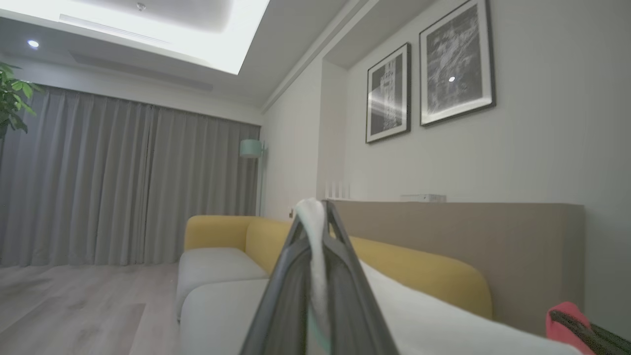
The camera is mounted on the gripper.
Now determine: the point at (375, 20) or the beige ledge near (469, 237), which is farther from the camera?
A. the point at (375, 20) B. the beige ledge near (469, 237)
A
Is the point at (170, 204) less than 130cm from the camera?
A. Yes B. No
B
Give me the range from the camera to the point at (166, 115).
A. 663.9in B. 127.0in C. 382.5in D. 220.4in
B
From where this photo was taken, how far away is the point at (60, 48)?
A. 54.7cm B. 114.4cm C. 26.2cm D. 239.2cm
D
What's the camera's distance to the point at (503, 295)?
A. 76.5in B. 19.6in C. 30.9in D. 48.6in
C
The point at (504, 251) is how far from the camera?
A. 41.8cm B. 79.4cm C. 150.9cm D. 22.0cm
B
